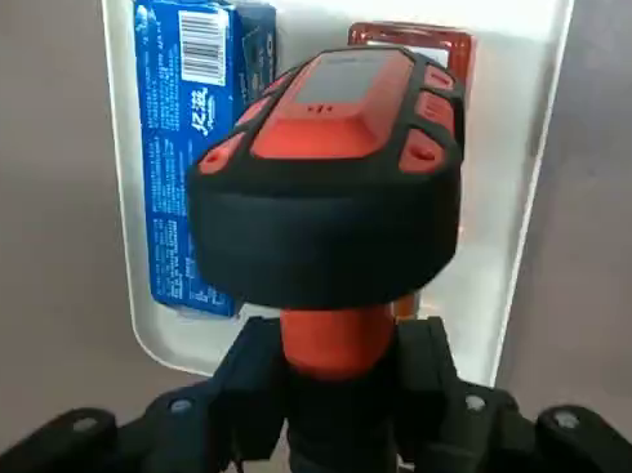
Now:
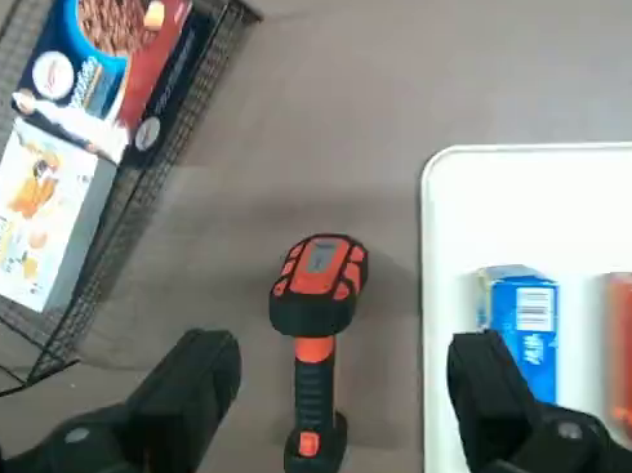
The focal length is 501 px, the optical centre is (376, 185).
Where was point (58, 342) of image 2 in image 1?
out of view
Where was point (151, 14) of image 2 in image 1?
out of view
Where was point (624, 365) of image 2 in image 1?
hidden
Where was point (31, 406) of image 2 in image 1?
out of view
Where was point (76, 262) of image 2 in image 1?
out of view
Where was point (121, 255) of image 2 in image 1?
out of view
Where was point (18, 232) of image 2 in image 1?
out of view
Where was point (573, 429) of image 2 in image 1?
on the gripper
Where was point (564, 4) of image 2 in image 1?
out of view
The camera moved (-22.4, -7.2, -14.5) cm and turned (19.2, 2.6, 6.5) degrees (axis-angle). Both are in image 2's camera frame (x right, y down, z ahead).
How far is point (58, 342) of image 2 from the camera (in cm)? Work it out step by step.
In image 1: out of view, so can't triangulate
Depth ≈ 50.7 cm
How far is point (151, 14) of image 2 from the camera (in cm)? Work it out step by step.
In image 1: out of view, so can't triangulate
Depth ≈ 43.1 cm
